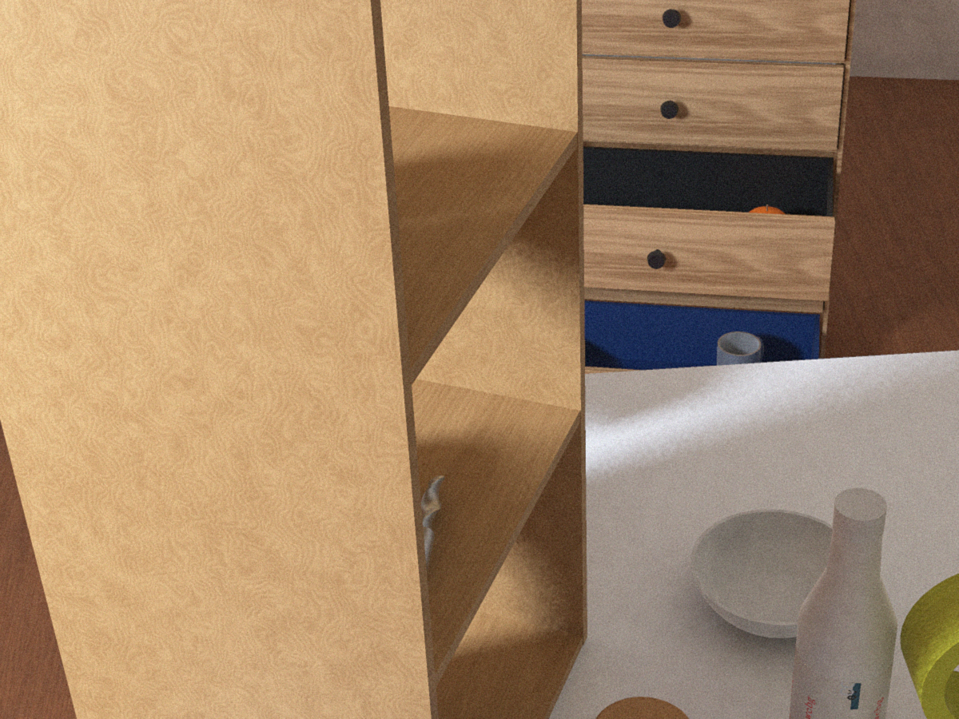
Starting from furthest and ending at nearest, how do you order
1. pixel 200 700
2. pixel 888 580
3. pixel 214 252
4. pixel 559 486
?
1. pixel 888 580
2. pixel 559 486
3. pixel 200 700
4. pixel 214 252

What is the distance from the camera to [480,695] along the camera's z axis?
118.4cm

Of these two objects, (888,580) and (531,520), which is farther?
(888,580)

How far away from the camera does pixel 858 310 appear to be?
3.019 m

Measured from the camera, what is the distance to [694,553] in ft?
4.102

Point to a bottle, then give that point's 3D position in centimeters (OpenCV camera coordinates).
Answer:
(847, 621), at (22.0, 15.7, 102.1)

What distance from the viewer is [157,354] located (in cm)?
84.7

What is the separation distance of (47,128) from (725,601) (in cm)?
66.6

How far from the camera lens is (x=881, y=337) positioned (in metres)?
2.947

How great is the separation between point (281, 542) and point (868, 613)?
36.3cm

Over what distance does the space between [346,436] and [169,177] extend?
0.499 ft

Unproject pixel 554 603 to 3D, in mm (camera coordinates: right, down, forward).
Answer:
(53, 174, 1219)

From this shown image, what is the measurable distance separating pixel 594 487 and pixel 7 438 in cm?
57.8

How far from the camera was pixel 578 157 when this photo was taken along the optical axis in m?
1.006

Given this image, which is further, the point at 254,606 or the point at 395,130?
the point at 395,130

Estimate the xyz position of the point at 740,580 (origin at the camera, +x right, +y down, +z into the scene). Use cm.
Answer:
(19.5, 16.6, 127.8)

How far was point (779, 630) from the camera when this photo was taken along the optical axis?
3.913 ft

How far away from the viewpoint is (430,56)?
3.287 ft
